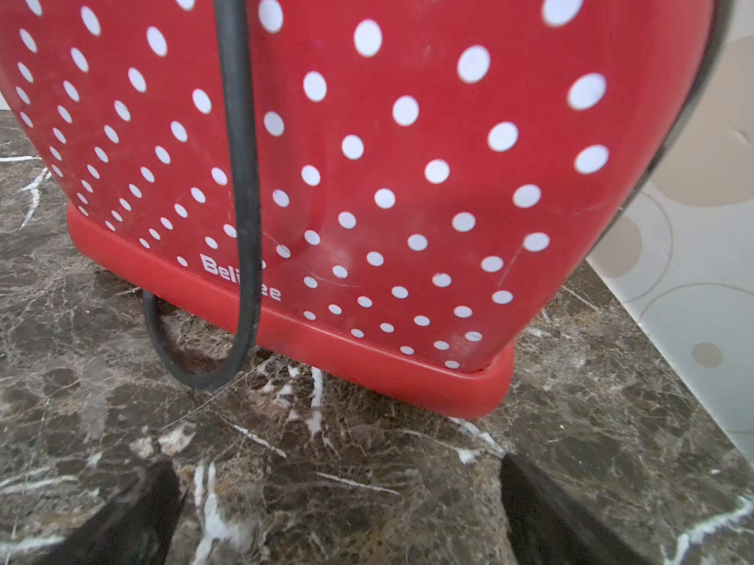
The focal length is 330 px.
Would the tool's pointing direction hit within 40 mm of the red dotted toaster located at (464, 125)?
No.
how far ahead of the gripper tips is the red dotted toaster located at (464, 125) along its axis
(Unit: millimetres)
Around 25 mm.
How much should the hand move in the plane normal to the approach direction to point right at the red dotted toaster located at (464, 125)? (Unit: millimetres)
Right: 30 mm, up: 85 mm.
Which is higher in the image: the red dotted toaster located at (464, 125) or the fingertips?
The red dotted toaster located at (464, 125).
